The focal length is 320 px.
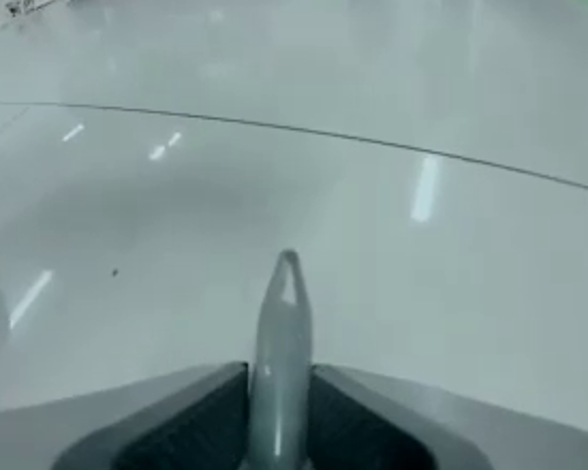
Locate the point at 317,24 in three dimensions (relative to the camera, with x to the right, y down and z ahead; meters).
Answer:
(0.032, -0.271, 0.367)

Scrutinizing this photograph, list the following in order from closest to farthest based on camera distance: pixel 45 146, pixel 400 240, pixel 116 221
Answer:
pixel 400 240 < pixel 116 221 < pixel 45 146

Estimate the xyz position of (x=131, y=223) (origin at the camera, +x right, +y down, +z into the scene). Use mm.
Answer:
(-98, -6, 182)

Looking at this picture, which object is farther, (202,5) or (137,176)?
(202,5)

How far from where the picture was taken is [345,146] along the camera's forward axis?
0.209m

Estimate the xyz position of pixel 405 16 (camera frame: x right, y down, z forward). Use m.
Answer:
(0.154, -0.294, 0.371)

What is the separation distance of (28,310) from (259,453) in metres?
0.147

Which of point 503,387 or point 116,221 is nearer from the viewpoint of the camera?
point 503,387

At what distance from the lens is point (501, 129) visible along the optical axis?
0.208 metres

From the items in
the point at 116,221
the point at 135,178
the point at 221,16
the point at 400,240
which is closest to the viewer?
the point at 400,240

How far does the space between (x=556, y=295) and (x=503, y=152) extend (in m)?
0.105

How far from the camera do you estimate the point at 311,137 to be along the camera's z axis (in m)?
0.217

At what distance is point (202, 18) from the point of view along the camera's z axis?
44.9 centimetres

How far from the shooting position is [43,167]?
0.229 metres

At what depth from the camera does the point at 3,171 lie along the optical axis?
235 millimetres

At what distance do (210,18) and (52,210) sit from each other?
1.370 feet

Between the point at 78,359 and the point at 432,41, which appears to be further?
the point at 432,41

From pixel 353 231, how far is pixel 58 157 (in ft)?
0.831

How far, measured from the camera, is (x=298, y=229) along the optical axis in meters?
0.170

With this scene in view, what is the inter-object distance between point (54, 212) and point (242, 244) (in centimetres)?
14.5

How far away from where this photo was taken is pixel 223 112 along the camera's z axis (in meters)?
0.249

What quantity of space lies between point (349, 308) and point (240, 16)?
484 mm

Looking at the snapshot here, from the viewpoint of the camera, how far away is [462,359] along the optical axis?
122mm
